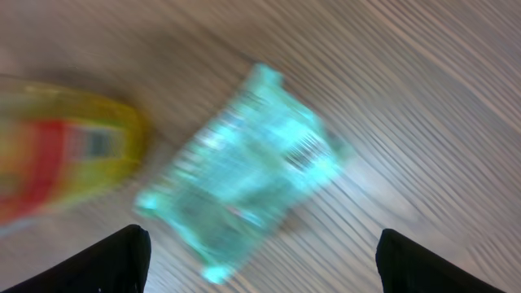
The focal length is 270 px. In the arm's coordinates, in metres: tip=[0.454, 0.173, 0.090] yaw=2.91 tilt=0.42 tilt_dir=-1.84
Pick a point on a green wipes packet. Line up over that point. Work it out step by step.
Green wipes packet: pixel (254, 163)
Where the gripper would land: (257, 194)
Error right in the picture ≈ -0.003 m
Error up in the picture ≈ 0.020 m
Picture right, in the arm's axes = (cos(yaw), sin(yaw)) = (cos(2.91), sin(2.91)) = (-0.973, 0.230)
Picture up, in the arm's axes = (-sin(yaw), cos(yaw)) = (-0.230, -0.973)
Move = error right * picture right + error up * picture up = -0.003 * (-0.973, 0.230) + 0.020 * (-0.230, -0.973) = (-0.002, -0.020) m
New position = tip + move = (0.454, 0.173) + (-0.002, -0.020) = (0.452, 0.153) m
Length of the move = sqrt((-0.002)^2 + (-0.020)^2) = 0.02010 m
Already lined up (within 0.02 m)? 0.02010 >= 0.02, so no
